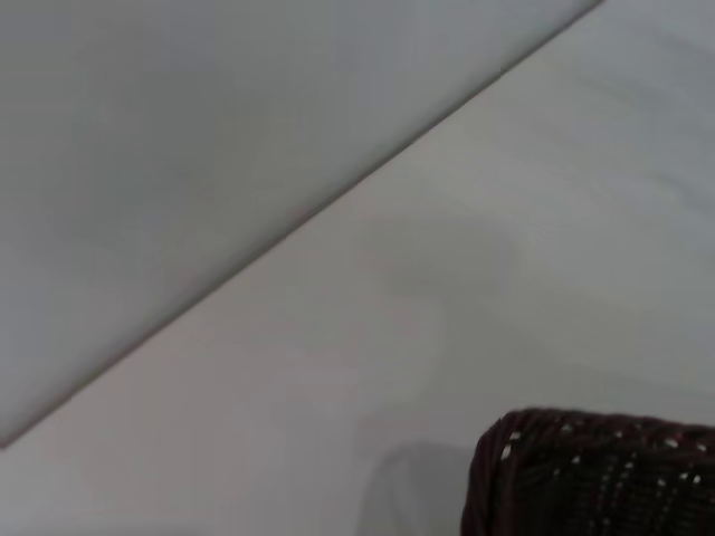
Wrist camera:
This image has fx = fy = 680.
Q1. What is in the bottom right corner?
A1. a dark woven basket

Q2. Please tell me whether the grey wall at (180,134) or the point at (536,247) is farther from the camera.
A2. The point at (536,247).

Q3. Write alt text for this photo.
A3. The corner of a dark woven basket against plain pale grey surfaces divided by a diagonal line.

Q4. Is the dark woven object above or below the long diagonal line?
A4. below

Q5. Who is nearer to the camera, the spot at (381,217) or the spot at (280,25)?
A5. The spot at (280,25).

Q6. In the actual world, the point at (536,247) is how far from the grey wall at (180,134)?
A6. 23.1 centimetres.

Q7. How far away does the spot at (702,85) sit from the point where this was shot?
A7. 54.3 centimetres.

